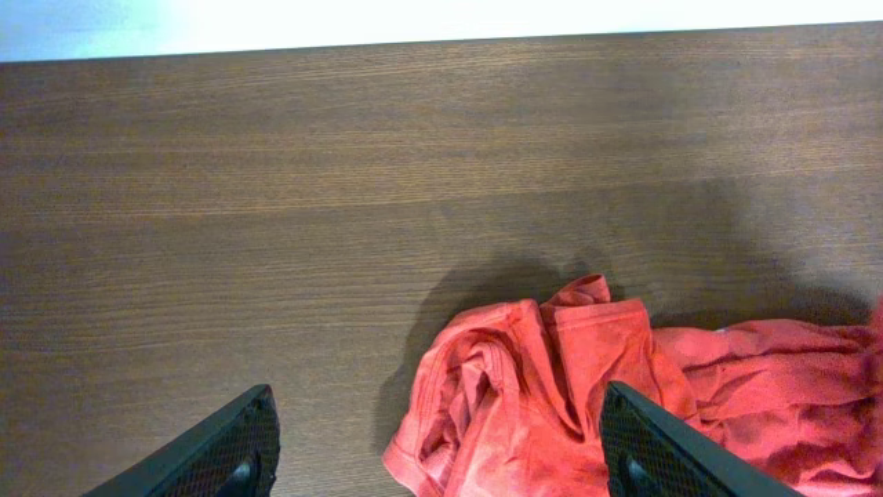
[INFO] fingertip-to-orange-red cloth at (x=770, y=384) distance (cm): 38.2
